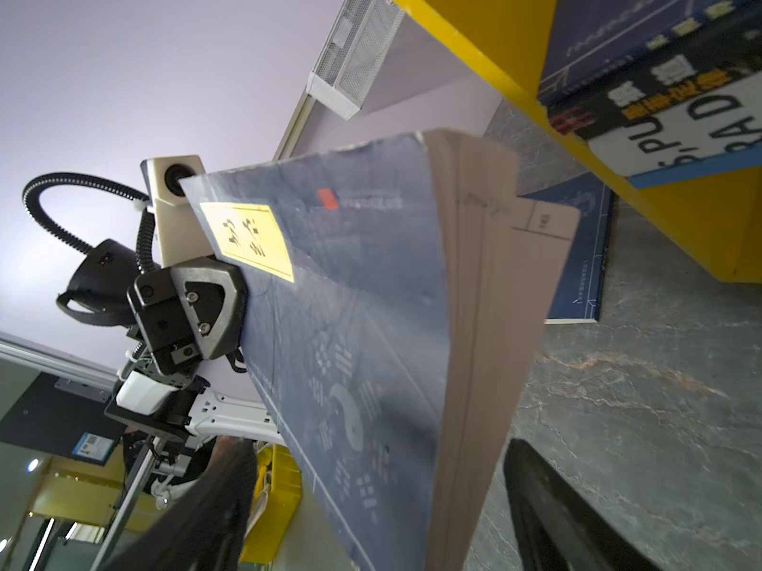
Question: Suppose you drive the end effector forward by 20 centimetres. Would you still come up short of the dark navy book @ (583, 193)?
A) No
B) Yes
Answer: B)

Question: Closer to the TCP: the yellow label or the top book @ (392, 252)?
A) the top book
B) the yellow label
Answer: A)

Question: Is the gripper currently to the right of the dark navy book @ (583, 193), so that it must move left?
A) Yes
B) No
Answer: B)

